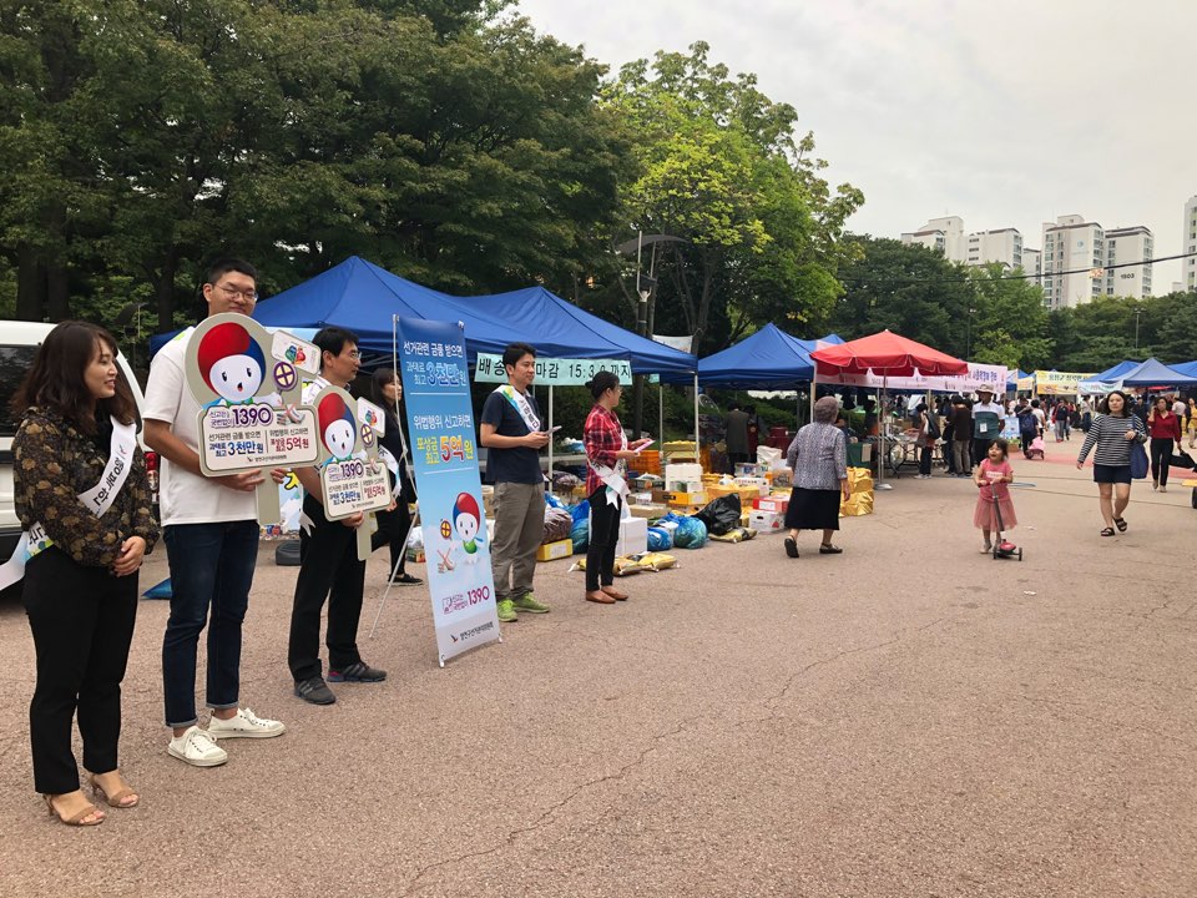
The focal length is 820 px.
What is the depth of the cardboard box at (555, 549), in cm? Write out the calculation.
Endpoints: (538, 554), (573, 547)
Actual size: about 36.7 cm
Size in pixels = sqrt((573 - 538)^2 + (554 - 547)^2) = 36 px
Depth = focal length * actual size / size in pixels = 820 * 36.7 / 36 = 835.9 cm
